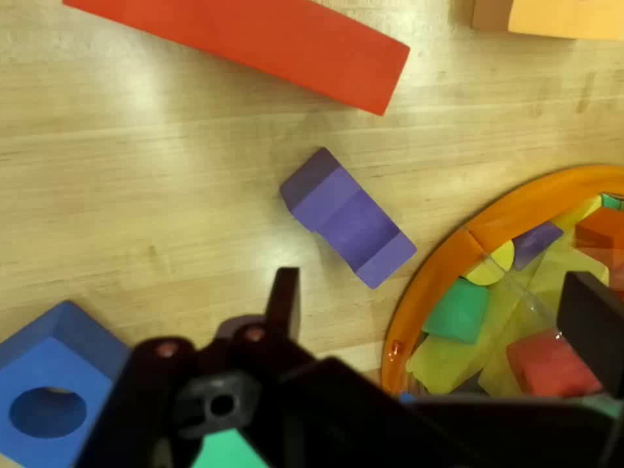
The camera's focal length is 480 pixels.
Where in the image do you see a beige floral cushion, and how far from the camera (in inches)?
I can't see the beige floral cushion here.
